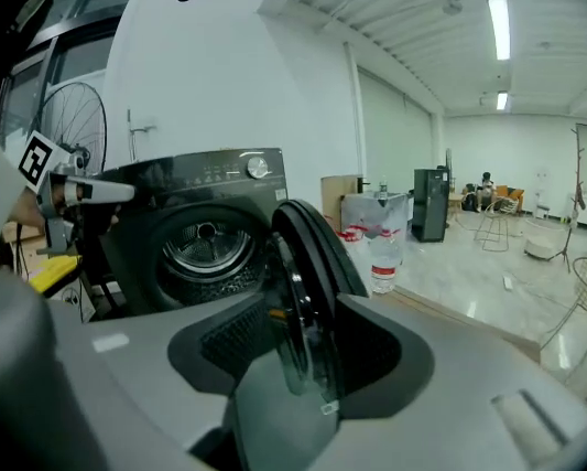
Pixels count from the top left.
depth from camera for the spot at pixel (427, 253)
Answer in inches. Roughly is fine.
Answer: about 67 in
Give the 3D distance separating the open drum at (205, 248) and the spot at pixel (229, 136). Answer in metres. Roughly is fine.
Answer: about 0.88 m
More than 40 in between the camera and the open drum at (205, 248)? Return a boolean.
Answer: false
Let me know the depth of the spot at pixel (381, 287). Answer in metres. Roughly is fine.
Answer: about 1.20 m
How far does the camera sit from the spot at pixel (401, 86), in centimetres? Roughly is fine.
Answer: about 191 cm
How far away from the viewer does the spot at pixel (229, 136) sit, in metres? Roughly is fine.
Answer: about 0.98 m
